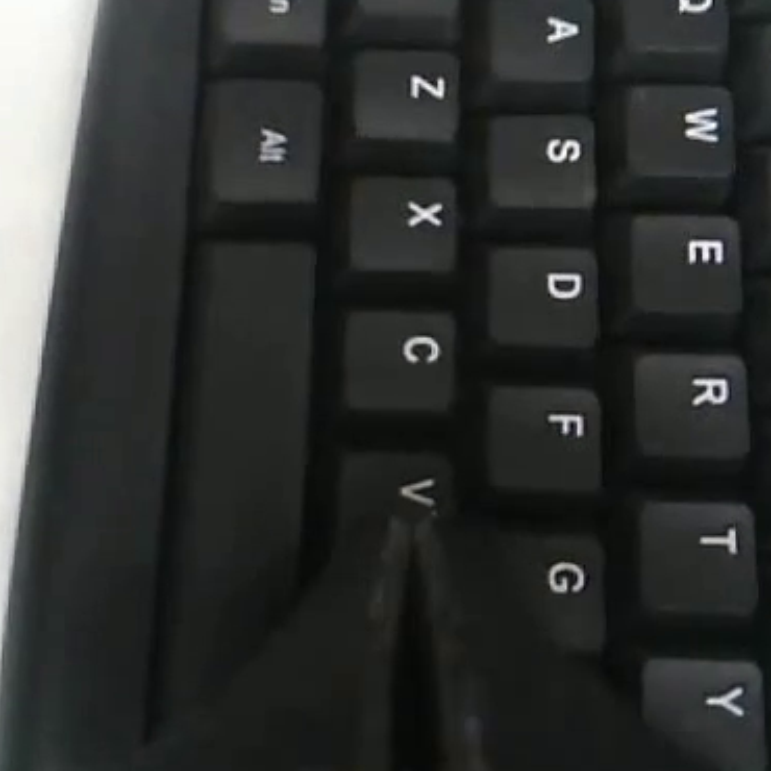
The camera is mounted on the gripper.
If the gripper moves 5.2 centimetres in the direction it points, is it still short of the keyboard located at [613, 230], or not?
no

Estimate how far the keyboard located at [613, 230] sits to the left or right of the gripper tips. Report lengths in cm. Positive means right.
+2.9

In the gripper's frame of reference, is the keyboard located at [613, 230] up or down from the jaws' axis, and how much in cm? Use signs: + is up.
+4.0

